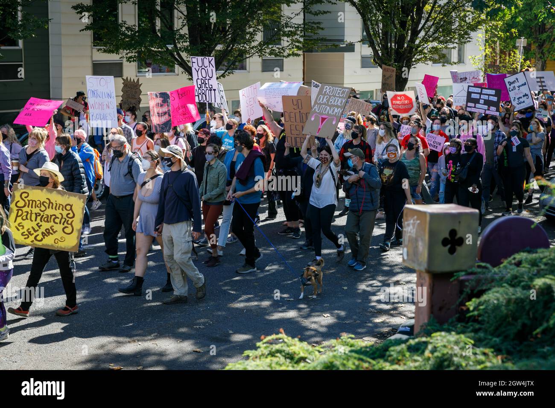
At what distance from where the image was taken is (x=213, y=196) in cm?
1013

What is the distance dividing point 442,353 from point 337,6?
32.4 metres

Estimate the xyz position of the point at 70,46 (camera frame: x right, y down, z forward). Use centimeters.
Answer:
(-682, -520, 2347)

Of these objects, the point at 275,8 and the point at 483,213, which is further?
the point at 275,8

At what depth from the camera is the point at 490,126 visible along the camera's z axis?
15.0 m

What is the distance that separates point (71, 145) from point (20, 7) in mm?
11864

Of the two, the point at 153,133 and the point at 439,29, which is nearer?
the point at 153,133

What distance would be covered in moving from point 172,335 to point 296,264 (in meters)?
3.26

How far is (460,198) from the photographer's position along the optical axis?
38.6 ft

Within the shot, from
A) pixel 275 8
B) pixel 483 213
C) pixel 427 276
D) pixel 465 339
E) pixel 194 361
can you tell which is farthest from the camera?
pixel 275 8

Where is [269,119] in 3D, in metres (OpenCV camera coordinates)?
(-0.16, -1.59, 13.35)

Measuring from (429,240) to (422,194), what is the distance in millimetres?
7751

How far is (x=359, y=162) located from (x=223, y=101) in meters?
6.34

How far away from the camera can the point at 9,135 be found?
1255cm

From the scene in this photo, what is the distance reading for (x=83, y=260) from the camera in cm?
1044

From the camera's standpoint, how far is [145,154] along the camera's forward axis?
889cm

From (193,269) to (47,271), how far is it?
103 inches

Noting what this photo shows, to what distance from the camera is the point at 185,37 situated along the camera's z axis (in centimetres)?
2198

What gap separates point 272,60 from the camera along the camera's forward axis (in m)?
31.5

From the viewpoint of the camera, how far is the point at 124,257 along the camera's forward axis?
34.9ft

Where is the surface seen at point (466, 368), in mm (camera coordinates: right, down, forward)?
(1005, 871, 3779)

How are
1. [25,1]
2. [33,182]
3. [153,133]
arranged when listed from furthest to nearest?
1. [25,1]
2. [153,133]
3. [33,182]

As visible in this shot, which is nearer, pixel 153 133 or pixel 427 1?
pixel 153 133
